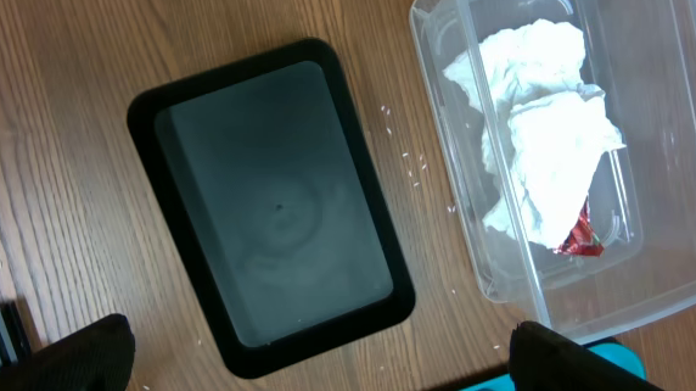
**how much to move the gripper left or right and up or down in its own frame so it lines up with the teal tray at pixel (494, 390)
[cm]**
18.7 cm to the right; 30.5 cm down.

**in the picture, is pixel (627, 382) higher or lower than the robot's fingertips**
Lower.

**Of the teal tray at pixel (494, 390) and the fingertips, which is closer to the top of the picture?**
The fingertips.

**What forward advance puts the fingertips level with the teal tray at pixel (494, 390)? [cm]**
About 22.2 cm.

